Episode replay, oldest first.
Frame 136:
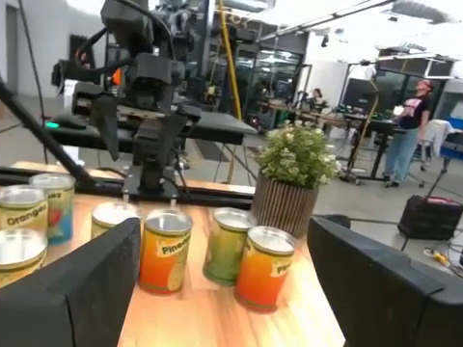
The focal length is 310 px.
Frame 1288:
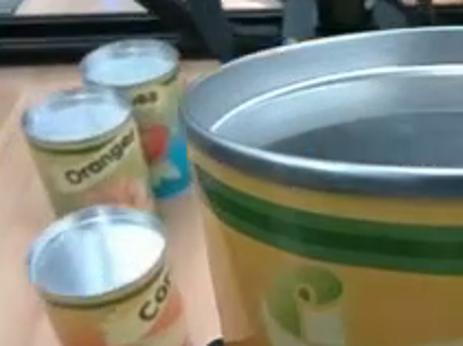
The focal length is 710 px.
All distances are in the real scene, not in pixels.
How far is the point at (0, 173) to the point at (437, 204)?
58.8 centimeters
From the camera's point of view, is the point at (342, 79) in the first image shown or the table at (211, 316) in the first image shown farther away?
The point at (342, 79) in the first image shown
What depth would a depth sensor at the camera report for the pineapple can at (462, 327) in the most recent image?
6.3 centimeters
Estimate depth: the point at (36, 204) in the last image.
57.7 centimeters
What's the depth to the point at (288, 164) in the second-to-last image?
61.0 centimeters
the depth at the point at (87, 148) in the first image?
98.6 centimeters
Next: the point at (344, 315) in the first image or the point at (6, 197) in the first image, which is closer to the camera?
The point at (344, 315) in the first image
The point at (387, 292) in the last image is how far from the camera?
6.5 centimeters
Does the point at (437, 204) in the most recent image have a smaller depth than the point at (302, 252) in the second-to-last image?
Yes
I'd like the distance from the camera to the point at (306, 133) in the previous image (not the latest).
63.1 centimeters
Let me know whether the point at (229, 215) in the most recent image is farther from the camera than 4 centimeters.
Yes
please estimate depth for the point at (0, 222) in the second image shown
56.4 centimeters
